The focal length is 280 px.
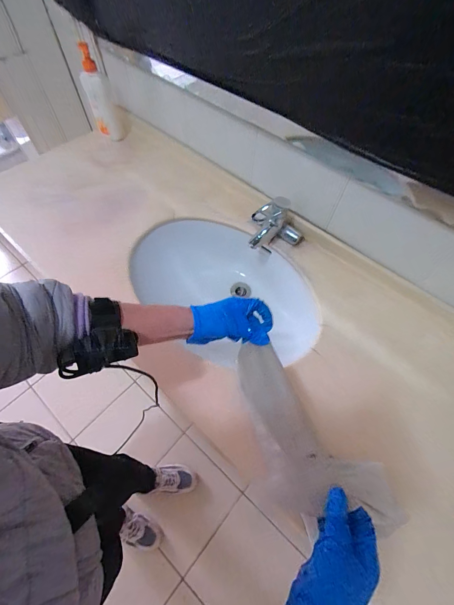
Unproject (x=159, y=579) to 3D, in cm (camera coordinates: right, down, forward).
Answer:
(-24.2, 99.7, 101.8)

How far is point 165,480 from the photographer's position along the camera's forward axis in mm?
1085

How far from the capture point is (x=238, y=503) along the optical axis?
1127 mm

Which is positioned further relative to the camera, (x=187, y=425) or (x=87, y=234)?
(x=187, y=425)

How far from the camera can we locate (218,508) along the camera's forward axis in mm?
1125

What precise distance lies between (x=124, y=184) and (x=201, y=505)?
1.224 m

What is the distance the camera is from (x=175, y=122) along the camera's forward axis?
89.7 cm

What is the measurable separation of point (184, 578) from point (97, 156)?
1495mm

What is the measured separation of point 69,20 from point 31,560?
121.8 cm

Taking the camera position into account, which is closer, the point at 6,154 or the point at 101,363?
the point at 101,363

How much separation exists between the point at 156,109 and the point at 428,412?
1.085 meters

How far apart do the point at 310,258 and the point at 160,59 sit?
2.187ft

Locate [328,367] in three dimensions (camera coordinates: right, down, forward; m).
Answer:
(0.217, 0.139, 0.604)

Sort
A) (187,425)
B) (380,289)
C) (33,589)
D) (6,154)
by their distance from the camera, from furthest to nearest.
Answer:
(6,154)
(187,425)
(380,289)
(33,589)

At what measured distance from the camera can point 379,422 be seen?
571mm

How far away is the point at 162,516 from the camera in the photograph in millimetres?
1117

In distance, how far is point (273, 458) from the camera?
45.8 centimetres

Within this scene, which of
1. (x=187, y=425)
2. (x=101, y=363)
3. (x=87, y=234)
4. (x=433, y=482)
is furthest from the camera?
(x=187, y=425)

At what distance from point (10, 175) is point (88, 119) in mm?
326

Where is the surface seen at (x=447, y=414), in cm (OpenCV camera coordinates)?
(44.5, 22.5, 57.0)

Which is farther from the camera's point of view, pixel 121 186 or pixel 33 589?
pixel 121 186

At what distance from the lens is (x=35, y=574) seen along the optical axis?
0.717 ft

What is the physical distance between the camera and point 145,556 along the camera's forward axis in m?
1.049
